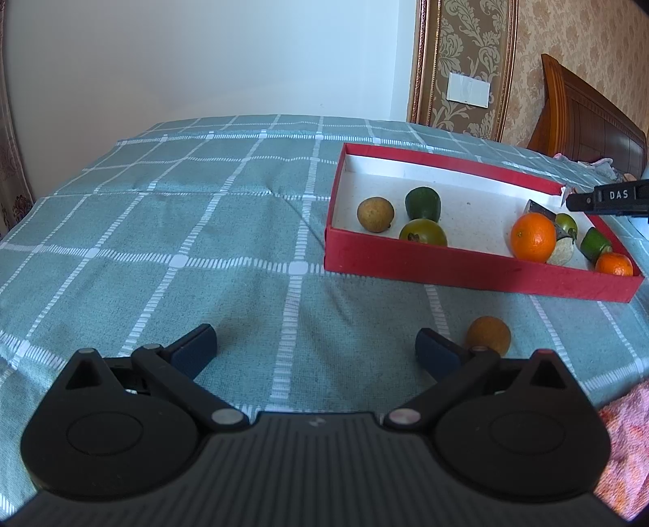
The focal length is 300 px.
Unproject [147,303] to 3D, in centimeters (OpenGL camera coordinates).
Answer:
(-10.7, -3.0, -17.0)

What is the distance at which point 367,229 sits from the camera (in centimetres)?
23.2

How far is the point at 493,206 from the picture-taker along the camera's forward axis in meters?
0.291

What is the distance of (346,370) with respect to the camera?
142 mm

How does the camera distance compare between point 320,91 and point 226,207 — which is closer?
point 226,207

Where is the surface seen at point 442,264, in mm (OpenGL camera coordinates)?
(80, -5, -179)

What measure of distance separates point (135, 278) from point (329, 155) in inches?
11.30

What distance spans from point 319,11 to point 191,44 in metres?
0.352

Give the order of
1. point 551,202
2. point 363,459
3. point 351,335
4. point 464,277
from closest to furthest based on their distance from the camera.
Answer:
1. point 363,459
2. point 351,335
3. point 464,277
4. point 551,202

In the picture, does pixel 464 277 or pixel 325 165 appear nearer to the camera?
pixel 464 277

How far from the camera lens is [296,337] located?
0.158m

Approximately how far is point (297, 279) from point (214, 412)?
13.6cm

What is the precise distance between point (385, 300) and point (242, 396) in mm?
102

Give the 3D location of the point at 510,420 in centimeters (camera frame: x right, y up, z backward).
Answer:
(4.4, -3.7, -5.0)

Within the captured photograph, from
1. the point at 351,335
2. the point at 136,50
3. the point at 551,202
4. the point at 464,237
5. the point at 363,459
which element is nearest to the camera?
the point at 363,459

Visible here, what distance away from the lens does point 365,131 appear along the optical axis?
0.504 meters

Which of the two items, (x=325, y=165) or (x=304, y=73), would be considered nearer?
(x=325, y=165)

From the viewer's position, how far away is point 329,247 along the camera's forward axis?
18.7 cm

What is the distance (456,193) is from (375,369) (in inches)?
9.67

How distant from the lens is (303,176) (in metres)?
0.324

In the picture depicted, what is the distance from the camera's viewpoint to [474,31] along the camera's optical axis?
2.035ft

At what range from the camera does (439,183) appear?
0.324 m

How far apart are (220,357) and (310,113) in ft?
2.616
